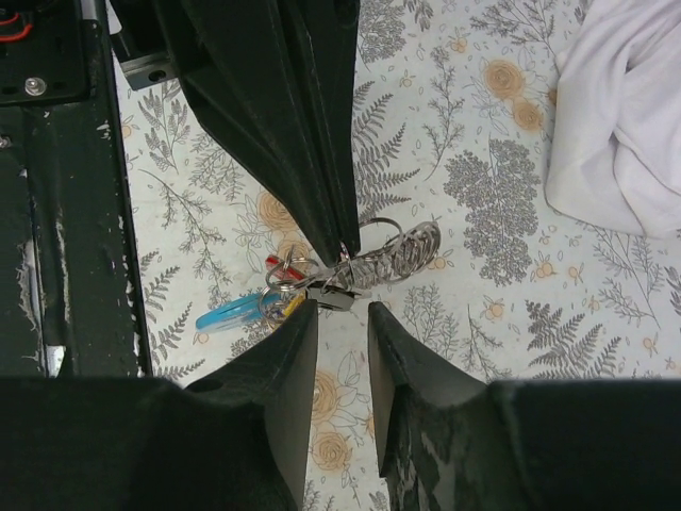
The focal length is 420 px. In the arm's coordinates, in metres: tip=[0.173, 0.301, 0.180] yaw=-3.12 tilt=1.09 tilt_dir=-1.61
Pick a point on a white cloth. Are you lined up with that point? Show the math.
White cloth: at (613, 178)
Spot straight below the gripper: (315, 332)
Gap right in the picture ≈ 0.262 m
Gap up in the picture ≈ 0.136 m
Picture right, in the arm's axes = (cos(yaw), sin(yaw)) = (cos(-3.12), sin(-3.12)) = (-1.000, -0.022)
Picture up, in the arm's axes = (-sin(yaw), cos(yaw)) = (0.022, -1.000)
Move = gap right × picture right + gap up × picture up = 0.262 × (-1.000, -0.022) + 0.136 × (0.022, -1.000) = (-0.259, -0.142) m
Goal = tip + move = (0.173, 0.301) + (-0.259, -0.142) = (-0.086, 0.159) m
Distance to move = √((-0.259)² + (-0.142)²) = 0.295 m
Lined up (within 0.02 m)? 0.295 ≥ 0.02, so no
